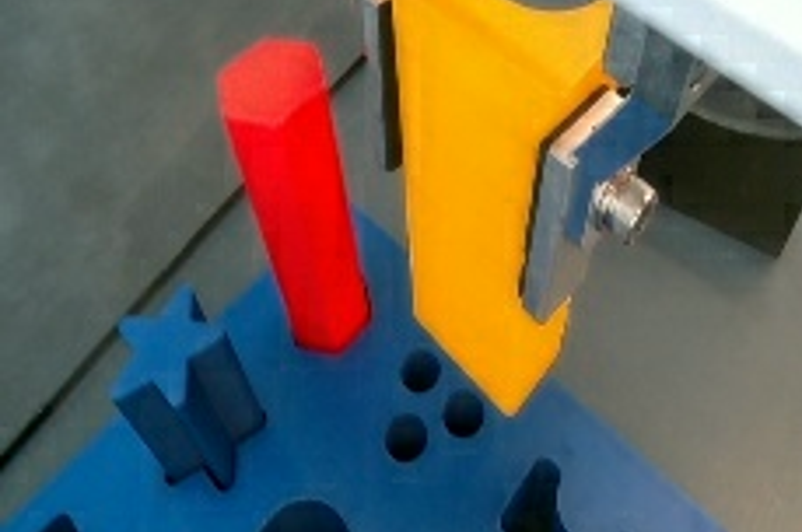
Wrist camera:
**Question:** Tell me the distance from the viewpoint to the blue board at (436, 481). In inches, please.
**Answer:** 9.1 in

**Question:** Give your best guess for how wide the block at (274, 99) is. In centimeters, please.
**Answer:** 3.6 cm

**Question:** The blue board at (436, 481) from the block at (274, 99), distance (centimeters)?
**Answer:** 12.9 cm

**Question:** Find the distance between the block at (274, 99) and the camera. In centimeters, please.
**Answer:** 19.1 cm

